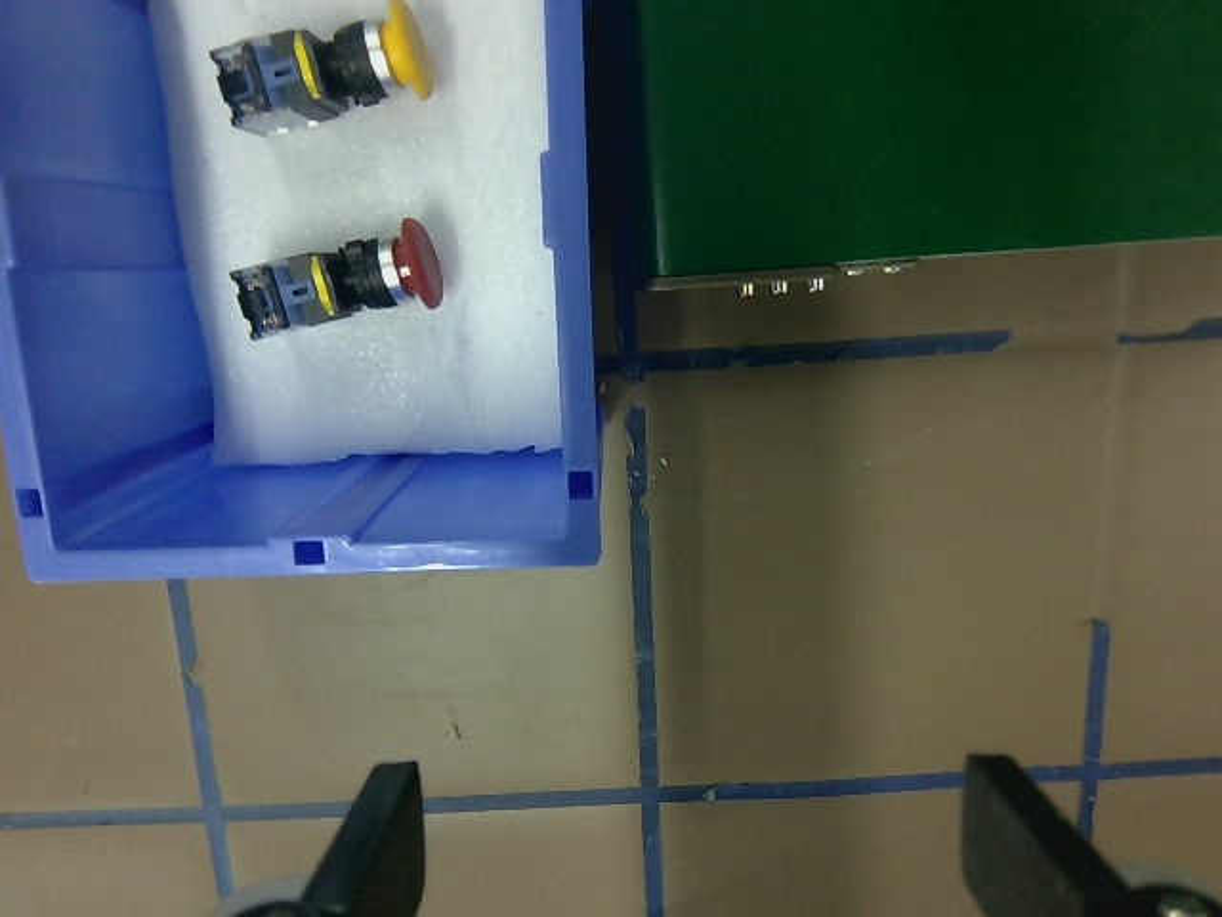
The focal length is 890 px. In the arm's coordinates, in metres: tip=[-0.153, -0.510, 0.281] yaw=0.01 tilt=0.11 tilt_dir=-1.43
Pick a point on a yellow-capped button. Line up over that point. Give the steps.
Yellow-capped button: pixel (327, 67)
Spot straight below the gripper: (636, 447)
Offset right in the picture: about -0.120 m
Offset up in the picture: about 0.166 m
Picture right, in the arm's axes = (cos(yaw), sin(yaw)) = (cos(0.01), sin(0.01)) = (1.000, 0.010)
Picture up, in the arm's axes = (-sin(yaw), cos(yaw)) = (-0.010, 1.000)
Move = offset right * picture right + offset up * picture up = -0.120 * (1.000, 0.010) + 0.166 * (-0.010, 1.000) = (-0.122, 0.165) m
Target = tip + move = (-0.153, -0.510) + (-0.122, 0.165) = (-0.275, -0.345) m
Distance to move = sqrt((-0.122)^2 + 0.165^2) = 0.205 m
Lined up before the move (within 0.02 m)? 0.205 >= 0.02, so no
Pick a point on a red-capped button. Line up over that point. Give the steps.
Red-capped button: pixel (342, 287)
Spot straight below the gripper: (636, 447)
Offset right in the picture: about -0.121 m
Offset up in the picture: about 0.082 m
Picture right, in the arm's axes = (cos(yaw), sin(yaw)) = (cos(0.01), sin(0.01)) = (1.000, 0.010)
Picture up, in the arm's axes = (-sin(yaw), cos(yaw)) = (-0.010, 1.000)
Move = offset right * picture right + offset up * picture up = -0.121 * (1.000, 0.010) + 0.082 * (-0.010, 1.000) = (-0.122, 0.081) m
Target = tip + move = (-0.153, -0.510) + (-0.122, 0.081) = (-0.275, -0.429) m
Distance to move = sqrt((-0.122)^2 + 0.081^2) = 0.146 m
Lined up before the move (within 0.02 m)? 0.146 >= 0.02, so no
